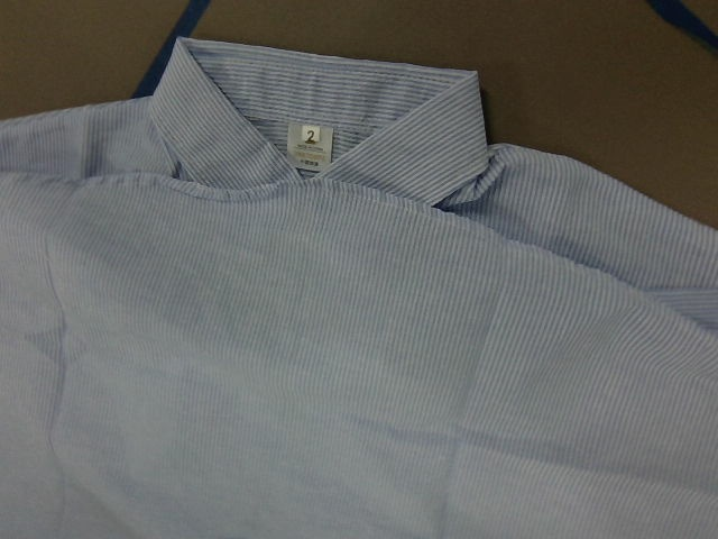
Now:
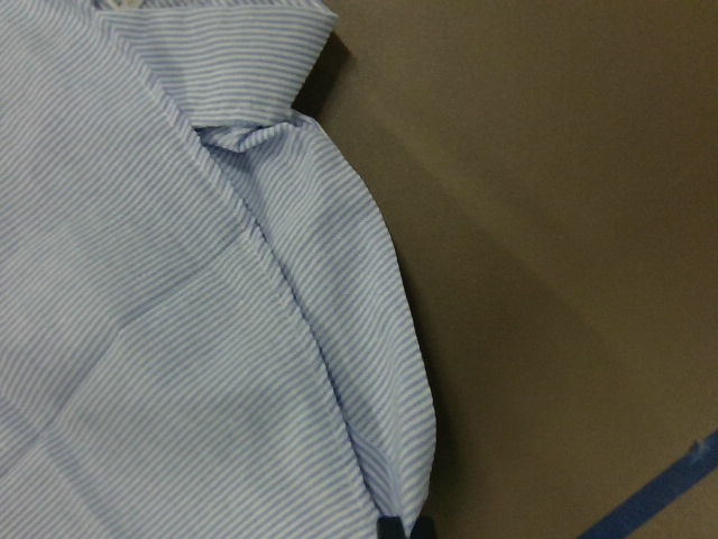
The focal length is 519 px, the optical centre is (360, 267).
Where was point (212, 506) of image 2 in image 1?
out of view
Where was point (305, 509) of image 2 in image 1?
out of view
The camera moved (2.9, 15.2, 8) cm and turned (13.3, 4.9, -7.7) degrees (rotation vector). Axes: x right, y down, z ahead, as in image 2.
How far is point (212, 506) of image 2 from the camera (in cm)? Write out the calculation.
In image 1: out of view, so can't triangulate
Depth ~ 18.9 cm
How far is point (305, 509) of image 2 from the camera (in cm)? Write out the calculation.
In image 1: out of view, so can't triangulate
Depth ~ 17.6 cm
